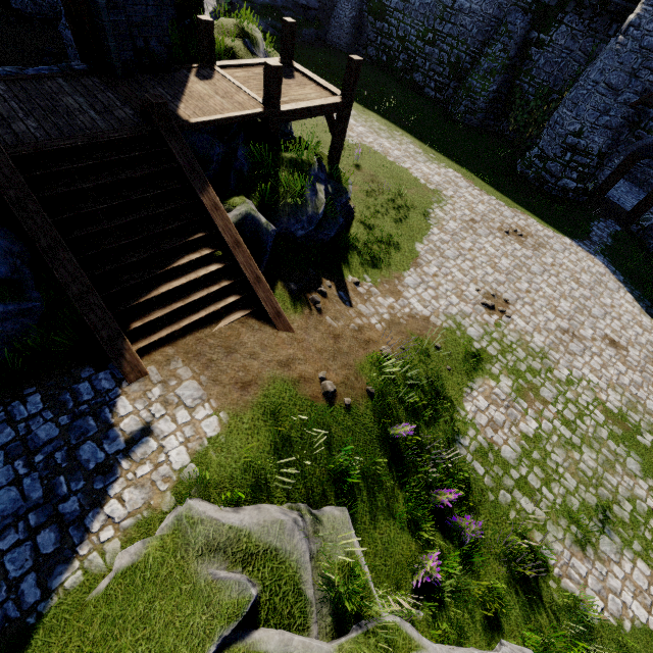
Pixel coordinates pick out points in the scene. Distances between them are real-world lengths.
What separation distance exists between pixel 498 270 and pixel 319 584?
12.6 metres

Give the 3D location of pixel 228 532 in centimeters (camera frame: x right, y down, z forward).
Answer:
(-137, 287, 456)

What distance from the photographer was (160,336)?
250 inches

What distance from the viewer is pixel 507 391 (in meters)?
9.81

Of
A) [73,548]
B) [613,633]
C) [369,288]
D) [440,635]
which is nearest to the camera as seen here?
[73,548]

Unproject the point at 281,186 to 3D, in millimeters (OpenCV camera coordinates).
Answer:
(-1191, -3679, 8562)

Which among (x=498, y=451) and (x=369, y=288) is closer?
(x=498, y=451)

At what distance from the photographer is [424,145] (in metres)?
19.2

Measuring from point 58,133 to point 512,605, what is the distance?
12598 millimetres

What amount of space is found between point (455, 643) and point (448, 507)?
2.31 metres

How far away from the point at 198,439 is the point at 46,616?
2.58 m

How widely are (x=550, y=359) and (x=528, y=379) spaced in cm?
148

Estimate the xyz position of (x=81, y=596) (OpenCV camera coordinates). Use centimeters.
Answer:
(-312, 344, 416)

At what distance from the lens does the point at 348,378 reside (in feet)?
25.7

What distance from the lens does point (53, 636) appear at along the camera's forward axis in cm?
391

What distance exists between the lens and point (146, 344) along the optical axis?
6188 millimetres

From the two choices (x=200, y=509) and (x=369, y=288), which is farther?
(x=369, y=288)

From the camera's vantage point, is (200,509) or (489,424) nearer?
(200,509)

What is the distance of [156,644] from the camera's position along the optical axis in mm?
3680

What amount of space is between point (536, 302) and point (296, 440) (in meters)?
11.1

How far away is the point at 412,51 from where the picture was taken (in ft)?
81.5

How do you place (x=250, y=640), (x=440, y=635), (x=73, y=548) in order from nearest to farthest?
(x=250, y=640), (x=73, y=548), (x=440, y=635)

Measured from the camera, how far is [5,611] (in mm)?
3951
